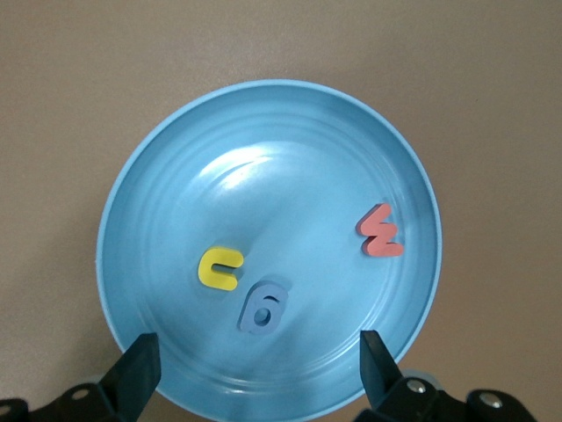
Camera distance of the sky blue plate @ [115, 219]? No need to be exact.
Maybe 7 in.
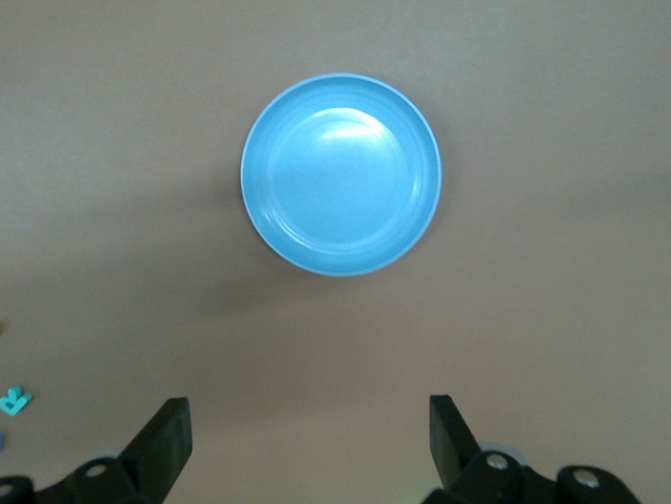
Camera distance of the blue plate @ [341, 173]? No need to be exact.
Maybe 16 in.
